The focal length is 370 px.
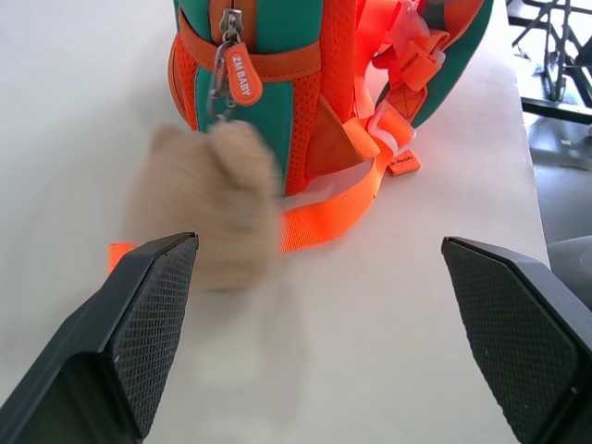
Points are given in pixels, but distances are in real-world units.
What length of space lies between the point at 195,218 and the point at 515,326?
0.378ft

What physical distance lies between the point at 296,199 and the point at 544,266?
17.5 cm

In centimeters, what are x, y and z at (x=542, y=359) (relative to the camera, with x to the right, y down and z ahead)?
(4.4, 2.4, 6.4)

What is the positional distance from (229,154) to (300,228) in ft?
0.272

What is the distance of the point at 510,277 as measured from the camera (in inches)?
2.89

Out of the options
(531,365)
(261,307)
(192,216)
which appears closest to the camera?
(531,365)

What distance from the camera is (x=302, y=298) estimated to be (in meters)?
0.208

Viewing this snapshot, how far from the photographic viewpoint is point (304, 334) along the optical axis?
19.5 centimetres

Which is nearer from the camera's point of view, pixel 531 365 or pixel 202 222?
pixel 531 365

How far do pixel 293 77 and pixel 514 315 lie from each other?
0.458ft

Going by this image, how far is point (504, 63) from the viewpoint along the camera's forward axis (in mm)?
378

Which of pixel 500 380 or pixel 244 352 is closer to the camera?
pixel 500 380

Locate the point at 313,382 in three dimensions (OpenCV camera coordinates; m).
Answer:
(0.009, 0.079, 0.181)

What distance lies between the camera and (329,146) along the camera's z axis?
208 millimetres

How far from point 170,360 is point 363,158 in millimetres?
159

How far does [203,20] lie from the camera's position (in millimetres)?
161

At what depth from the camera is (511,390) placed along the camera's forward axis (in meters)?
0.073

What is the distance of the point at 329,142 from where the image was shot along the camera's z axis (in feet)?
0.677

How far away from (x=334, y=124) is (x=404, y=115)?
0.066 m

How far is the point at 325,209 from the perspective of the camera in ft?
0.719

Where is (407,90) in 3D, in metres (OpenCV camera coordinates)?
(0.070, -0.085, 0.229)

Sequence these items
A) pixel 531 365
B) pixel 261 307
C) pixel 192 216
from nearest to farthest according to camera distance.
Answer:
pixel 531 365 < pixel 192 216 < pixel 261 307

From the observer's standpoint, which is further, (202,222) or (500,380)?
(202,222)
